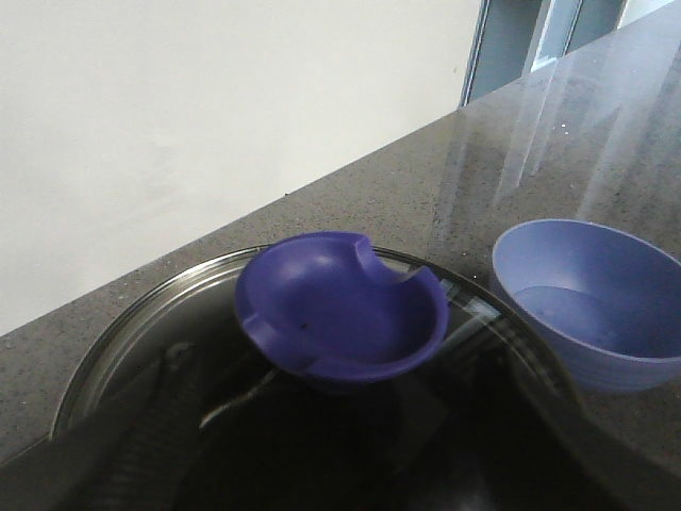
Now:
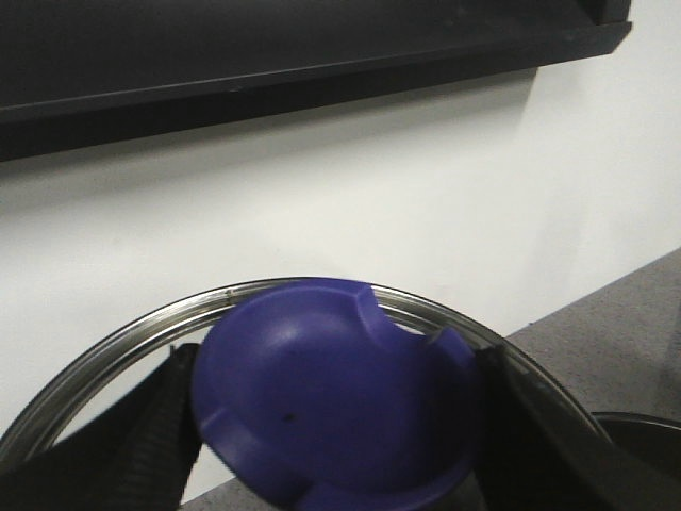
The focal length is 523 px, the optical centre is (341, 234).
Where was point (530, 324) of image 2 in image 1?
[286, 195]
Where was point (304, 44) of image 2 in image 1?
out of view
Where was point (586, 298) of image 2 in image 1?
[347, 167]
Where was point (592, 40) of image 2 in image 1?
out of view
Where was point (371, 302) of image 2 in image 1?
moved
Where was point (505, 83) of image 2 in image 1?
out of view
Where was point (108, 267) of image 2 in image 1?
out of view
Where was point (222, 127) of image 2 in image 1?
out of view
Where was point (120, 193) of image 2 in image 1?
out of view
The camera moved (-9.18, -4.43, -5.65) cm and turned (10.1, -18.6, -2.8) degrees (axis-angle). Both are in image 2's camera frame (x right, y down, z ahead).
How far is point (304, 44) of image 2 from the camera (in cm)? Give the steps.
Same point in image 1: out of view, so can't triangulate
Depth ≈ 27.1 cm
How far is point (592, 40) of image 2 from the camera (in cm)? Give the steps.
Same point in image 1: out of view, so can't triangulate
Depth ≈ 38.5 cm
